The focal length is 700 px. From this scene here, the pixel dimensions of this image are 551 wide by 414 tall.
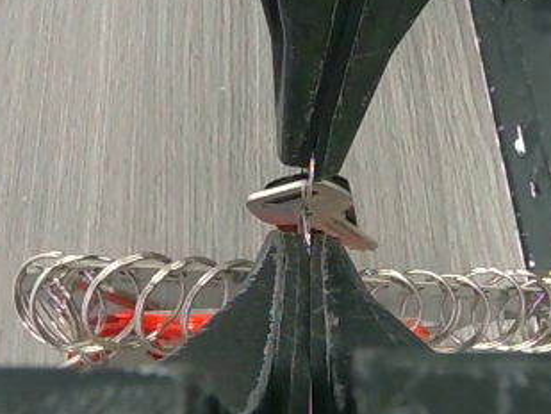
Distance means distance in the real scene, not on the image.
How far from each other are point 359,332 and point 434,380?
5.8 cm

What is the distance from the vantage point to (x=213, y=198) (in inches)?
13.24

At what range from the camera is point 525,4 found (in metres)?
0.35

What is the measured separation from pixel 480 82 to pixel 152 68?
6.73 inches

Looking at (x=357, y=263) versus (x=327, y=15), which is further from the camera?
(x=357, y=263)

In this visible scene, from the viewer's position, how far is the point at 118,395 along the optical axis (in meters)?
0.03

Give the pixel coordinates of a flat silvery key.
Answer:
(325,209)

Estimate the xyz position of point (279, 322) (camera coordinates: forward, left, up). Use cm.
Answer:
(9.6, -0.1, -1.5)

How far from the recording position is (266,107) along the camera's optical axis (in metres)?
0.35

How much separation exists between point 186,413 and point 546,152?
12.42 inches

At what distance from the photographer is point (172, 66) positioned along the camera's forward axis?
14.62 inches

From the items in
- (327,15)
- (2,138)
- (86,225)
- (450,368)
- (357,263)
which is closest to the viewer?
(450,368)

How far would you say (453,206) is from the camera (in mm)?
316

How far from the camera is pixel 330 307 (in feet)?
0.33

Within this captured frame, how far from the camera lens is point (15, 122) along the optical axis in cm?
37.2

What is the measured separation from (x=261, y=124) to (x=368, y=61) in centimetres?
22.3

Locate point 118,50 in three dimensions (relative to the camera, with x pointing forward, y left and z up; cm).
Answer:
(38.1, 8.5, 8.5)

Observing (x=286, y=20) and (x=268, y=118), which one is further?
(x=268, y=118)
